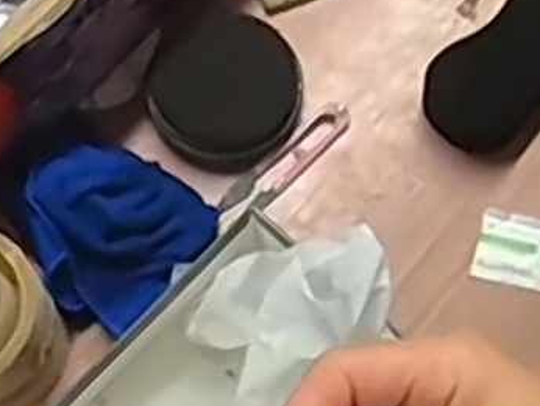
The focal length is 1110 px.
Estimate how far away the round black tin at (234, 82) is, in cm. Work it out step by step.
Edge pixels: (224, 10), (224, 173)
Actual size ≈ 10.0 cm
Apparent size = 173 - 10 = 163 px
Distance from the camera = focal length × actual size / apparent size = 1110 × 10.0 / 163 = 68.1 cm
